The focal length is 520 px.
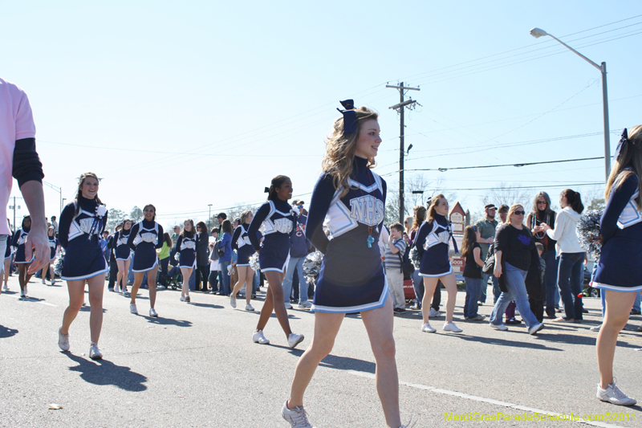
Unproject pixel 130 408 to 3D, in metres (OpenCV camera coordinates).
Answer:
(-1.42, 1.45, 3.92)

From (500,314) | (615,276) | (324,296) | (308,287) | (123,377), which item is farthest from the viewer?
(308,287)

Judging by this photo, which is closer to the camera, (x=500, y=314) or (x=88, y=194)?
(x=88, y=194)

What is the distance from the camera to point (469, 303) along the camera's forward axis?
9898 mm

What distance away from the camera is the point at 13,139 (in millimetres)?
2336

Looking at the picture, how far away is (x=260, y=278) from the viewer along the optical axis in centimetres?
1788

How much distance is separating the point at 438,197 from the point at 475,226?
341 centimetres

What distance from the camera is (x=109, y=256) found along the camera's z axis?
19078 millimetres

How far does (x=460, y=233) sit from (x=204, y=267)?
13171 mm

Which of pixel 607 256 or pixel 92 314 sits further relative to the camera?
pixel 92 314

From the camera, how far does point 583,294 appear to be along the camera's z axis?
9430 millimetres

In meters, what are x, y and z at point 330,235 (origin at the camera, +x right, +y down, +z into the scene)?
(0.06, 0.14, 3.32)

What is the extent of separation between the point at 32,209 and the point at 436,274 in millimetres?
6644

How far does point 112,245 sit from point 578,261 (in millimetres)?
13248

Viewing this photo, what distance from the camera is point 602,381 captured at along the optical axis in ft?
13.6

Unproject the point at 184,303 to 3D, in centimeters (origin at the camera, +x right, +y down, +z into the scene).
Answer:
(-326, 214, 1259)

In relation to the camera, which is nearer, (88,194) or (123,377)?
(123,377)

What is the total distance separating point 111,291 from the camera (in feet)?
54.4

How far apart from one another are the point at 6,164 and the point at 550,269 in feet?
30.9

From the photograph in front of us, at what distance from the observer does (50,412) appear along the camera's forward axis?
12.5ft

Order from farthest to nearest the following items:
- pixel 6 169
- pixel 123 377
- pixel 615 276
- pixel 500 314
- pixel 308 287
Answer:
pixel 308 287 > pixel 500 314 > pixel 123 377 > pixel 615 276 > pixel 6 169

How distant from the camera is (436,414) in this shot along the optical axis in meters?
3.78

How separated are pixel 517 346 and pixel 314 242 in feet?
15.3
